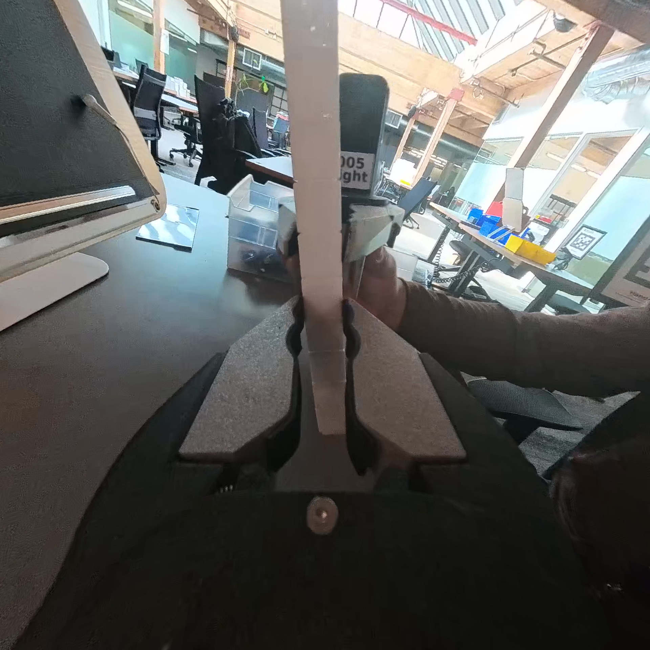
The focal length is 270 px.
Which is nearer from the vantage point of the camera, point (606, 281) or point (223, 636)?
point (223, 636)

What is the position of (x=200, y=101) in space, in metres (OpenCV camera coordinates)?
(-0.773, -1.387, 1.689)

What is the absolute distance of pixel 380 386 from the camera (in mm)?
82

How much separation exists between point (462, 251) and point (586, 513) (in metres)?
3.507

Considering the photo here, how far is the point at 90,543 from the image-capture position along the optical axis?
4.9 centimetres

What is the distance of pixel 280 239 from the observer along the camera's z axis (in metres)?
0.142

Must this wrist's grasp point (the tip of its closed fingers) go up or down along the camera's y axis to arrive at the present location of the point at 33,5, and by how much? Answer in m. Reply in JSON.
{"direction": "up", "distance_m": 0.224}

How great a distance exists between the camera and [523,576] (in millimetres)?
43

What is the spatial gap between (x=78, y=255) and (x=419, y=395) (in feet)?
1.312

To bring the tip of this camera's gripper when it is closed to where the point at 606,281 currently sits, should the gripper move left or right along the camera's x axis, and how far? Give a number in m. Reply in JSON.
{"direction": "right", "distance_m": 0.888}

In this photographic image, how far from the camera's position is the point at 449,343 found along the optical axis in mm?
363

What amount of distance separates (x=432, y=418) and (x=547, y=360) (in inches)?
16.50

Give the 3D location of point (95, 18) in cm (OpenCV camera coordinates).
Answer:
(-388.0, -517.7, 460.6)

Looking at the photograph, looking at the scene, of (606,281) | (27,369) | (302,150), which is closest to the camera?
(302,150)

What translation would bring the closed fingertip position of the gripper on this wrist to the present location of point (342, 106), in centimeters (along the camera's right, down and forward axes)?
(1.4, -15.5, 5.9)

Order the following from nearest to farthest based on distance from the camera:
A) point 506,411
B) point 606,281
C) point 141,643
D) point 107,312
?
point 141,643 → point 107,312 → point 506,411 → point 606,281

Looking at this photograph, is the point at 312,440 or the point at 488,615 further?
the point at 312,440

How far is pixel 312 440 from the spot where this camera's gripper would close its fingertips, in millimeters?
129

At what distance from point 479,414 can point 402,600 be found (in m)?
0.048

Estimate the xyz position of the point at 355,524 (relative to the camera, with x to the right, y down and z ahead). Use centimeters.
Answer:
(0.5, 3.6, 4.9)

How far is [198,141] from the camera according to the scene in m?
3.919

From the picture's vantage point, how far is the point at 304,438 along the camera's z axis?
0.220 meters

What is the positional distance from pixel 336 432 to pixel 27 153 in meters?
0.270

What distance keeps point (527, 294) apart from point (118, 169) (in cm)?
560.2

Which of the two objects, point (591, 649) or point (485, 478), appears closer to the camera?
point (591, 649)

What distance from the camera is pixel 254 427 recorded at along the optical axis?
0.070 meters

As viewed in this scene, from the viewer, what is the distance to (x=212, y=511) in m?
0.050
